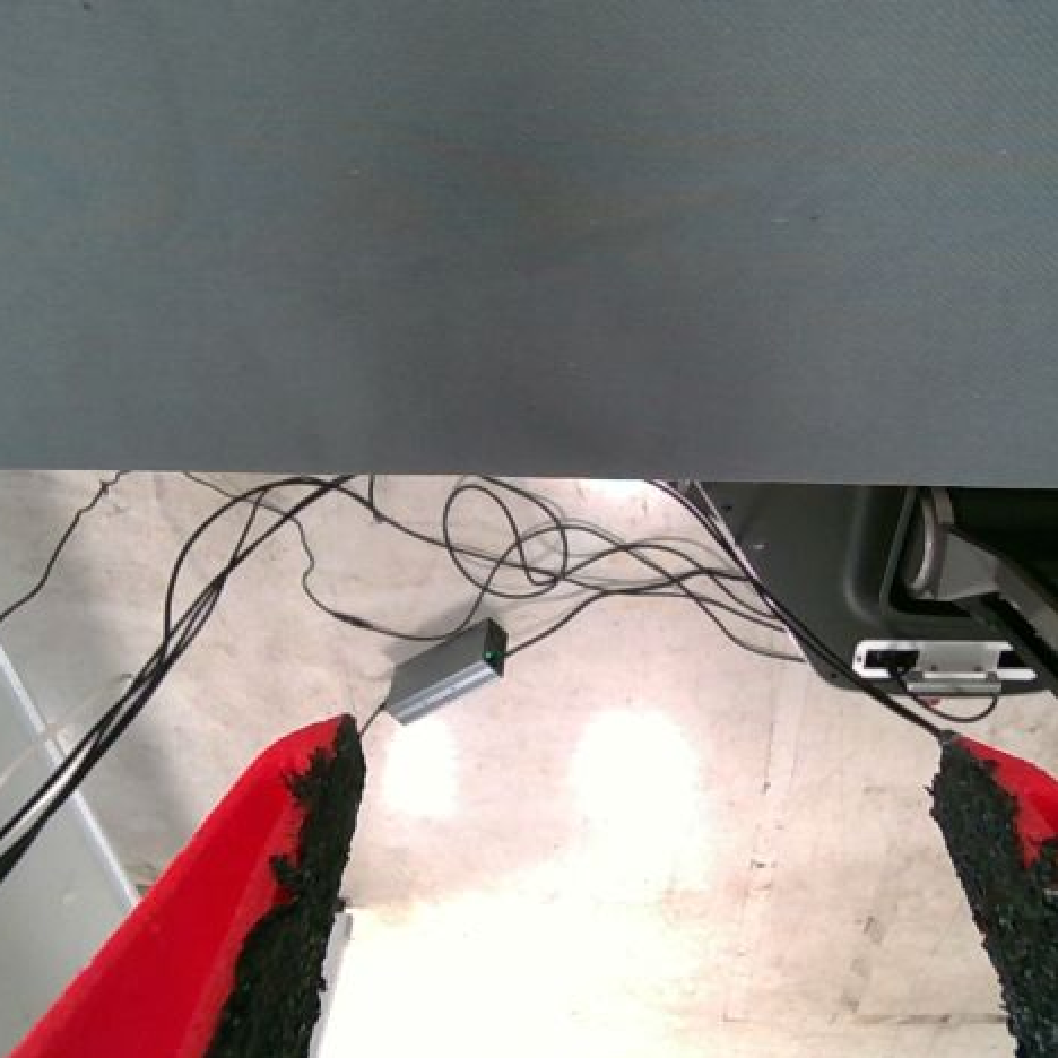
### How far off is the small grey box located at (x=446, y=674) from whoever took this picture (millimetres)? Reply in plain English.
The depth of the small grey box located at (x=446, y=674) is 1365 mm.

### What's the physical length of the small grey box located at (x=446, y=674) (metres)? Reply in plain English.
The object referred to as the small grey box located at (x=446, y=674) is roughly 0.224 m long.

